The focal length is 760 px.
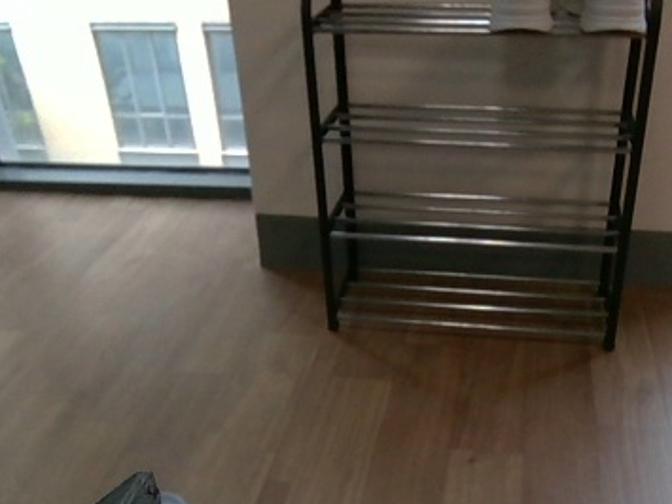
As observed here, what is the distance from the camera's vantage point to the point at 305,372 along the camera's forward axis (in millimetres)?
1090

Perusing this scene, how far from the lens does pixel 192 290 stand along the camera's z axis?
1318mm

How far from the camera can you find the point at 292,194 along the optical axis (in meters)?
1.349

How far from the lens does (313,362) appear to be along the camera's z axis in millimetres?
1109

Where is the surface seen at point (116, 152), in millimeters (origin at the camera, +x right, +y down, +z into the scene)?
(-511, -228, 1860)

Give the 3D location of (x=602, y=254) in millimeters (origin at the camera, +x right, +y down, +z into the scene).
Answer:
(462, 4, 1274)

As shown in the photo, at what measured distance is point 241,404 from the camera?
1030mm

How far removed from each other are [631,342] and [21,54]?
1459 mm

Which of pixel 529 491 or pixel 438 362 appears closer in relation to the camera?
pixel 529 491

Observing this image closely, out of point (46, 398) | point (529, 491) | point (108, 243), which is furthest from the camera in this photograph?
point (108, 243)

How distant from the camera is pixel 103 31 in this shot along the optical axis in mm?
1736

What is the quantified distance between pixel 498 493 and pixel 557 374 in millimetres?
261

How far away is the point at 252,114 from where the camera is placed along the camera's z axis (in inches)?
51.29

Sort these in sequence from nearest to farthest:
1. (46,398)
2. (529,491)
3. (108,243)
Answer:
(529,491) → (46,398) → (108,243)

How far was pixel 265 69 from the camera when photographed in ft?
4.132

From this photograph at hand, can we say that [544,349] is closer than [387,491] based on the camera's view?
No

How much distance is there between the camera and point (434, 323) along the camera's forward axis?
1.174 metres

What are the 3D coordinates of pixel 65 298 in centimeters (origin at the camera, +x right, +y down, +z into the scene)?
(-45.2, 8.1, 131.4)

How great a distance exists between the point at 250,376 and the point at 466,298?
391mm

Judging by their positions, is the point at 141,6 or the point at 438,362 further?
the point at 141,6

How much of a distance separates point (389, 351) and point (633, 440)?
1.232ft

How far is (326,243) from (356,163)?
0.149 metres

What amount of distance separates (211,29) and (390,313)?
0.808m
